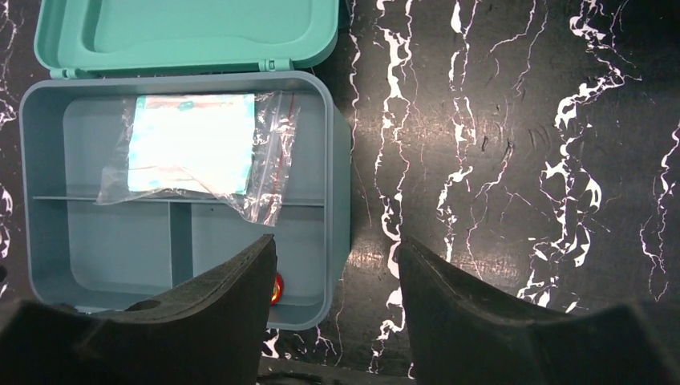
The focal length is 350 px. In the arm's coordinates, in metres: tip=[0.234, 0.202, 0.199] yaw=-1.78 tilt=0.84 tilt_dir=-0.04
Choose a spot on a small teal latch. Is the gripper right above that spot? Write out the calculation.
Small teal latch: at (273, 64)
Where the gripper would land: (371, 207)
Offset right in the picture ≈ -0.046 m
Offset up in the picture ≈ 0.093 m
Picture right, in the arm's axes = (cos(yaw), sin(yaw)) = (cos(-1.78), sin(-1.78)) = (-0.208, -0.978)
Picture up, in the arm's axes = (-sin(yaw), cos(yaw)) = (0.978, -0.208)
Move = offset right * picture right + offset up * picture up = -0.046 * (-0.208, -0.978) + 0.093 * (0.978, -0.208) = (0.101, 0.026) m
New position = tip + move = (0.234, 0.202) + (0.101, 0.026) = (0.335, 0.228) m
Length of the move = sqrt(0.101^2 + 0.026^2) = 0.104 m
Lined up (within 0.02 m)? 0.104 >= 0.02, so no
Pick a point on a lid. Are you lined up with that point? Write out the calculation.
Lid: at (100, 36)
Where the gripper would land: (371, 207)
Offset right in the picture ≈ -0.198 m
Offset up in the picture ≈ 0.136 m
Picture right, in the arm's axes = (cos(yaw), sin(yaw)) = (cos(-1.78), sin(-1.78)) = (-0.208, -0.978)
Picture up, in the arm's axes = (-sin(yaw), cos(yaw)) = (0.978, -0.208)
Move = offset right * picture right + offset up * picture up = -0.198 * (-0.208, -0.978) + 0.136 * (0.978, -0.208) = (0.174, 0.165) m
New position = tip + move = (0.234, 0.202) + (0.174, 0.165) = (0.408, 0.367) m
Length of the move = sqrt(0.174^2 + 0.165^2) = 0.240 m
Lined up (within 0.02 m)? 0.240 >= 0.02, so no
